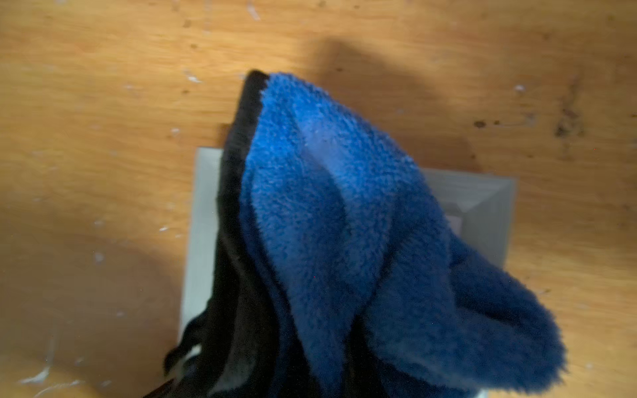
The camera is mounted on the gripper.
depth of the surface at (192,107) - 133 millimetres
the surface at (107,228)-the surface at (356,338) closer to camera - The surface at (356,338)
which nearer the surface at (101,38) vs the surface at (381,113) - The surface at (381,113)
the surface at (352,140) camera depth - 68 millimetres
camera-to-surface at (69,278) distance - 150 millimetres
